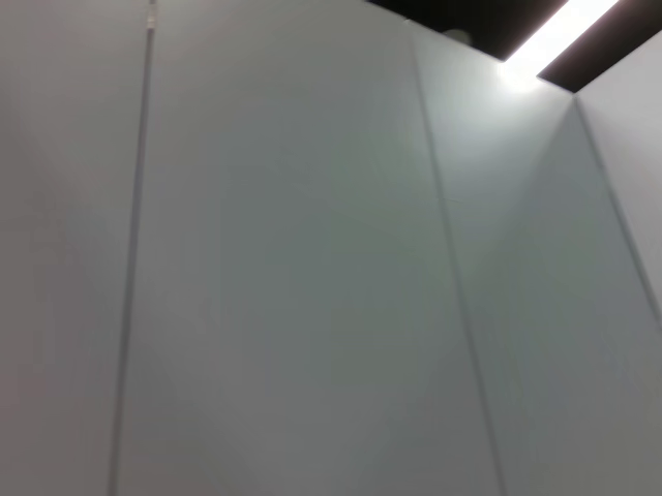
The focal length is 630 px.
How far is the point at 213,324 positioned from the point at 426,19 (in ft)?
6.944

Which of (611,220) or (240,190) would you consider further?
(611,220)

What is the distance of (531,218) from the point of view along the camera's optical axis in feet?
2.965

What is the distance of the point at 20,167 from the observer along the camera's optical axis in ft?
1.833

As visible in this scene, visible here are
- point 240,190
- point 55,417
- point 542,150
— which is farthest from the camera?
point 542,150

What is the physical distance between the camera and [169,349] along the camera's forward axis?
0.556 metres

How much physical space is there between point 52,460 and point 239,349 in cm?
17.9

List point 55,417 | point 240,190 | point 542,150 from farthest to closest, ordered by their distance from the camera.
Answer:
point 542,150
point 240,190
point 55,417

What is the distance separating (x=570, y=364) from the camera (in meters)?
0.815

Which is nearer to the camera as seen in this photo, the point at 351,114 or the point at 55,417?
the point at 55,417

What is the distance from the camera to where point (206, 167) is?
656 millimetres

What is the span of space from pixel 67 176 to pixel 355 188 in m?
0.322

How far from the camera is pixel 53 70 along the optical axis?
24.27 inches

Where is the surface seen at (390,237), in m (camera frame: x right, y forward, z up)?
(0.079, 0.747, 0.016)

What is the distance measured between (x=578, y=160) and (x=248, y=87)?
0.590 m

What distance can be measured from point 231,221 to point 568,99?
2.421ft

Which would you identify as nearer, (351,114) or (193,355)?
(193,355)

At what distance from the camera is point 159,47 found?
69.5cm

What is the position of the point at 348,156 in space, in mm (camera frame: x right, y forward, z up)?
(29, 769, 115)

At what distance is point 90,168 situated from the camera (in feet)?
1.941

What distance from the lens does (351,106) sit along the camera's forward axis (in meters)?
0.809

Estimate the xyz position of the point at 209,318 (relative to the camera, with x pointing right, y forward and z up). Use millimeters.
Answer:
(-107, 586, -63)

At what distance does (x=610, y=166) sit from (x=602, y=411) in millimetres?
448
